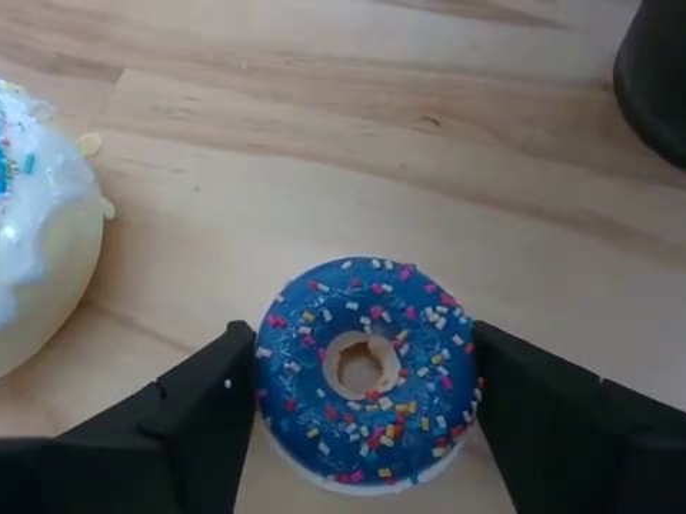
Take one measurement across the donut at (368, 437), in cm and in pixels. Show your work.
Physical size: about 4.2 cm
Edge pixels: (258, 393), (473, 357)
Size in pixels = sqrt((473 - 258)^2 + (393 - 357)^2) = 218 px
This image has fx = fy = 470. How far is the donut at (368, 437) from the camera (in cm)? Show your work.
Depth = focal length * physical size / size in pixels = 470 * 4.2 / 218 = 9.1 cm
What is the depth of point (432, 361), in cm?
8.8
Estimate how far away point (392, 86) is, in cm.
12.8
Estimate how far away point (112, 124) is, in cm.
13.1
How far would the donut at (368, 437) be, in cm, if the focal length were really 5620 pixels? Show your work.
Depth = focal length * physical size / size in pixels = 5620 * 4.2 / 218 = 108.3 cm
